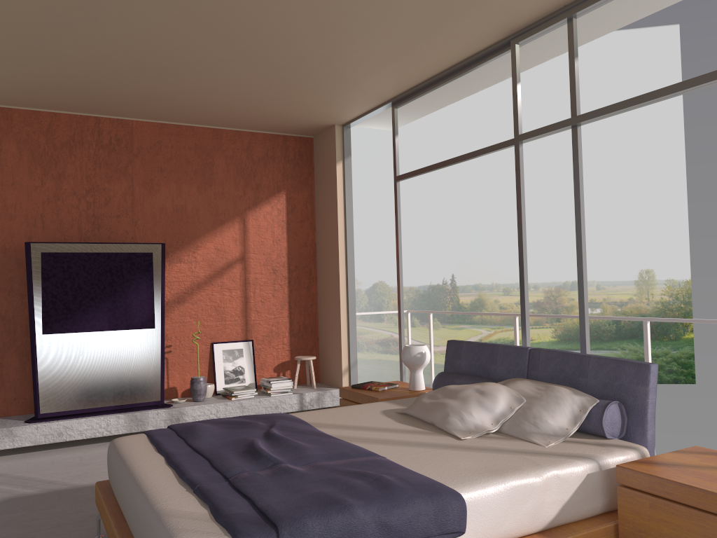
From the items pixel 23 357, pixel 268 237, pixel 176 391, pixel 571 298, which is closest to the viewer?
pixel 23 357

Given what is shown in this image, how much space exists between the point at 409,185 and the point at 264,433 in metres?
21.0

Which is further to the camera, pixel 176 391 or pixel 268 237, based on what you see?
pixel 268 237

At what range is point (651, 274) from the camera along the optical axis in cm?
2197

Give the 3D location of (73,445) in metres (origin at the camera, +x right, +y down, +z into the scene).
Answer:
(-2.59, 1.61, 5.65)

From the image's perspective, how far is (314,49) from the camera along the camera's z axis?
4.67 m

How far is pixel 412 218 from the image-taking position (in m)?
23.6

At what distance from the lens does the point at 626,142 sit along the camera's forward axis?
73.0ft

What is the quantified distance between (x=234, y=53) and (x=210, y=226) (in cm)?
240

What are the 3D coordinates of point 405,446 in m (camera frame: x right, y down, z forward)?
(0.23, 0.88, 3.06)

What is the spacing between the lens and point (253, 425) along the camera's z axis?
3.47 m

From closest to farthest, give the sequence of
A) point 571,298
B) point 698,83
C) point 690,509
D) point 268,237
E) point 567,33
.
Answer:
1. point 690,509
2. point 698,83
3. point 567,33
4. point 268,237
5. point 571,298

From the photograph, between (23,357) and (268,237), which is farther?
(268,237)

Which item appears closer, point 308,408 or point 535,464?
point 535,464

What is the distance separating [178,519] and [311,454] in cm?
78

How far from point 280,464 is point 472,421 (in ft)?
3.78

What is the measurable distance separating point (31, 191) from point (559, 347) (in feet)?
65.4

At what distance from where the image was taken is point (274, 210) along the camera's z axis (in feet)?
23.1

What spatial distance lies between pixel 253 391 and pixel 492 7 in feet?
13.8

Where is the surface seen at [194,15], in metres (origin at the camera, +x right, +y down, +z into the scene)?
(-1.07, -1.65, 4.03)

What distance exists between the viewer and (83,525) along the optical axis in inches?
145

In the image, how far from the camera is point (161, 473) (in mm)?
2728

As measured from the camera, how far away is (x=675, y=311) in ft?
71.5
